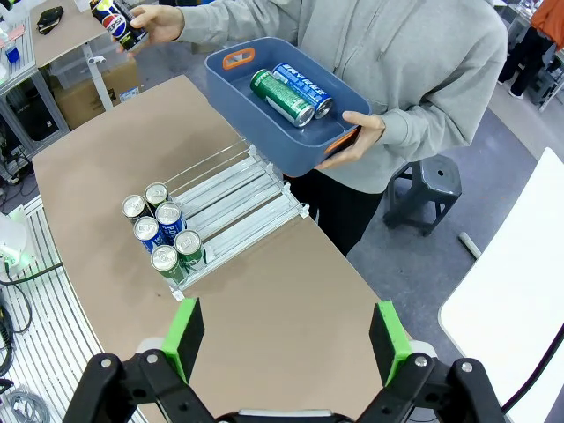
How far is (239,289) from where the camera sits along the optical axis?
27.31 inches

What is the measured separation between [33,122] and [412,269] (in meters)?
2.593

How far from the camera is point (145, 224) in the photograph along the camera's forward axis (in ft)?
1.927

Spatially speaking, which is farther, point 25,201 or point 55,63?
point 25,201

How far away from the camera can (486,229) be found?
190.8 centimetres

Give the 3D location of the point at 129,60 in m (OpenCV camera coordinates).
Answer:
(-0.976, -1.020, 1.699)

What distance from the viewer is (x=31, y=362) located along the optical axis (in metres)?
0.647

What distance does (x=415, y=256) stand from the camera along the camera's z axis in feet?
5.823

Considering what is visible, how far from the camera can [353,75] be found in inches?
23.37

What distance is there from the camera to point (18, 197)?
158.7 cm

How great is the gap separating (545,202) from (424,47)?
0.933 metres

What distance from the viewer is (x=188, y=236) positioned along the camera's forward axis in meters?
0.589

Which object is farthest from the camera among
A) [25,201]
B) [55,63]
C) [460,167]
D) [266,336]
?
[460,167]

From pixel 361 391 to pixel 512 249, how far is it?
66.9 centimetres

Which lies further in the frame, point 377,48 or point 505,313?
point 505,313

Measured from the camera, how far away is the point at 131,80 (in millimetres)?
1812

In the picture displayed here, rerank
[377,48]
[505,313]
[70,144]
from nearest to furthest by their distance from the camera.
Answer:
1. [377,48]
2. [505,313]
3. [70,144]

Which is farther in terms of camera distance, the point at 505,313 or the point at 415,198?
the point at 415,198

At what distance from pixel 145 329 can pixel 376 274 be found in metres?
1.362

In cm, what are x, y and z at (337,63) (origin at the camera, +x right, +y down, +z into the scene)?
(11.8, -32.6, 60.2)

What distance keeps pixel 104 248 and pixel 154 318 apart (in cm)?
22.0

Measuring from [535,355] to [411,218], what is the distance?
1192mm

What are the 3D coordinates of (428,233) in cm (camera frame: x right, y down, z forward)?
(92.3, 9.4, 183.4)
